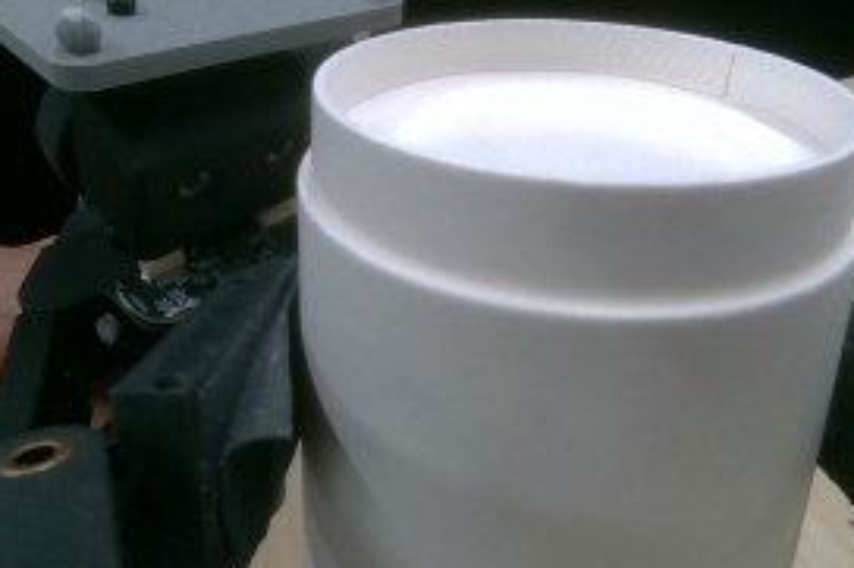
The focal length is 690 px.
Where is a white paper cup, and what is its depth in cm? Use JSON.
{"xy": [582, 243], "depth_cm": 5.4}
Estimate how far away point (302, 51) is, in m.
0.144
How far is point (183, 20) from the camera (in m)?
0.120
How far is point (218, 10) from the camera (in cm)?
12.4
